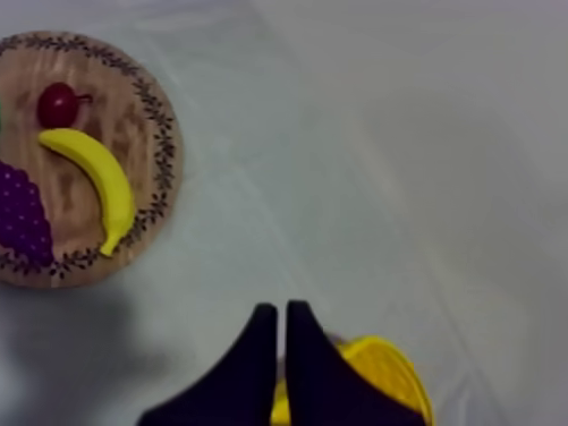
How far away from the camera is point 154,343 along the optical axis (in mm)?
415

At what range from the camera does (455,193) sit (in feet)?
1.895

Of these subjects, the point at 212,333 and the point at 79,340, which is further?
the point at 212,333

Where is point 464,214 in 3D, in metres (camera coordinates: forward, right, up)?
(0.580, 0.251, -0.002)

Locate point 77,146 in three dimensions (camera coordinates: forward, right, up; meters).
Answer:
(0.402, -0.206, 0.066)

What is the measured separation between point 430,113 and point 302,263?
0.260 m

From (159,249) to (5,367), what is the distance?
204mm

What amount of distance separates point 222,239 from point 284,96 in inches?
9.18

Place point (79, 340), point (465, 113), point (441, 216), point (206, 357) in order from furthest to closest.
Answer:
point (441, 216), point (465, 113), point (206, 357), point (79, 340)

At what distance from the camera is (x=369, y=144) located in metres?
0.635

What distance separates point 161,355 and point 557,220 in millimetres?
502

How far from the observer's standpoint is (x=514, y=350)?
23.80 inches

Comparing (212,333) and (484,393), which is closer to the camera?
(212,333)

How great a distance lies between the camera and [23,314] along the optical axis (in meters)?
0.357

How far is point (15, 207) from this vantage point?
1.126ft

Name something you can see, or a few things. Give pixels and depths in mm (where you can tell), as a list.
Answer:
- basket [388, 378]
- grapes [7, 206]: 340 mm

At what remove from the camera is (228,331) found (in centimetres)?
46.0

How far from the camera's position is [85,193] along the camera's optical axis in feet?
1.384
